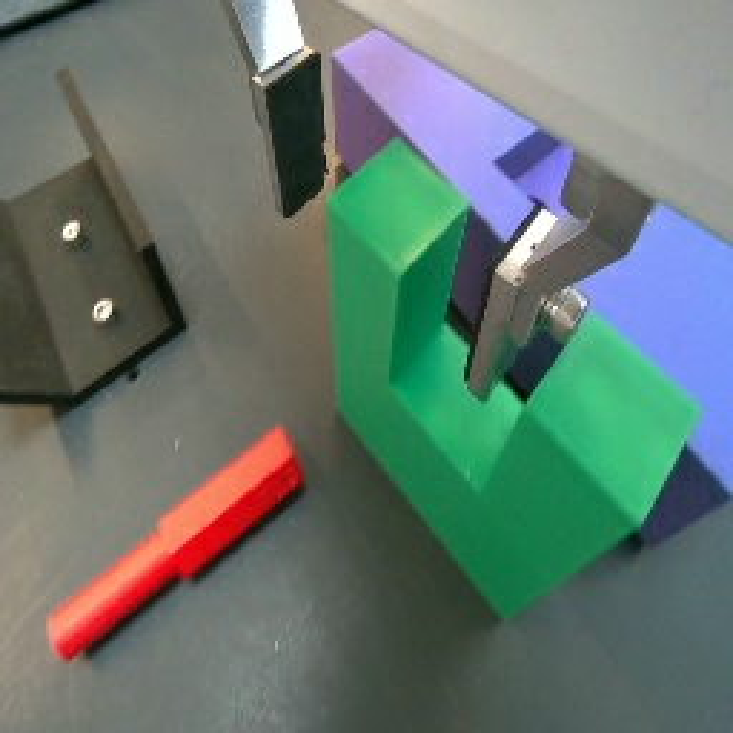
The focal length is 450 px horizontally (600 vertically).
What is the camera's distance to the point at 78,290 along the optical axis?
0.234m

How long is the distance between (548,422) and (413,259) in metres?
0.047

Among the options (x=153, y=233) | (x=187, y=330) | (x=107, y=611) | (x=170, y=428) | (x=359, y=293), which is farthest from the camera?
(x=153, y=233)

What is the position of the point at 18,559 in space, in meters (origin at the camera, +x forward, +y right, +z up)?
(0.185, -0.142, -0.061)

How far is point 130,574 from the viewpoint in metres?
0.168

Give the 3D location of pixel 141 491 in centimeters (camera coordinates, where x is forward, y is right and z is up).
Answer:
(19.7, -9.6, -4.2)

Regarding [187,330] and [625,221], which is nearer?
[625,221]

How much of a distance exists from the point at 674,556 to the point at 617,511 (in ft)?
0.413

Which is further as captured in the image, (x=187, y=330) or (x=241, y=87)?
(x=241, y=87)

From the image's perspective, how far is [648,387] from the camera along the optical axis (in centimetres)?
10.6

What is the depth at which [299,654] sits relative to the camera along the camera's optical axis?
17.2cm

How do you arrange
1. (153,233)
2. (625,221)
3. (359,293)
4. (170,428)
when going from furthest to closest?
1. (153,233)
2. (170,428)
3. (359,293)
4. (625,221)

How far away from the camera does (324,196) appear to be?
0.886ft

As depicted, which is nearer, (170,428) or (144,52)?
(170,428)

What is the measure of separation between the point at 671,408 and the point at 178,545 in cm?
16.2

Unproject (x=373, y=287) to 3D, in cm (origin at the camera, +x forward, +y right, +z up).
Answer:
(13.3, 0.5, 1.8)

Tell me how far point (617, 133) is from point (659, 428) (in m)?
0.064

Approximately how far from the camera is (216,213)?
0.869 ft

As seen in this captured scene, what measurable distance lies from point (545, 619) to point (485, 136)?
6.42 inches

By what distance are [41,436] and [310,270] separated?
144 millimetres

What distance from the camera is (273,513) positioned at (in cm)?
19.4

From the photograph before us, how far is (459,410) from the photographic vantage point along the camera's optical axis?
154mm

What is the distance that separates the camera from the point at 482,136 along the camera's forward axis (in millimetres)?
212
